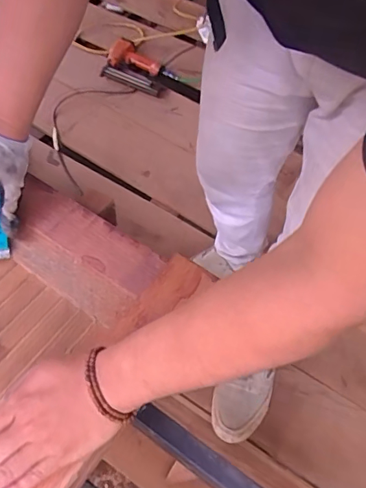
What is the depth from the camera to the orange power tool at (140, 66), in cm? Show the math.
Opposite edges: (108, 50), (171, 75)
Real size across the view ~ 23.2 cm
Size in pixels = sqrt((171 - 108)**2 + (75 - 50)**2) = 68 px
Focal length ~ 460 px
Depth = focal length * real size / size in pixels = 460 * 23.2 / 68 = 156.9 cm
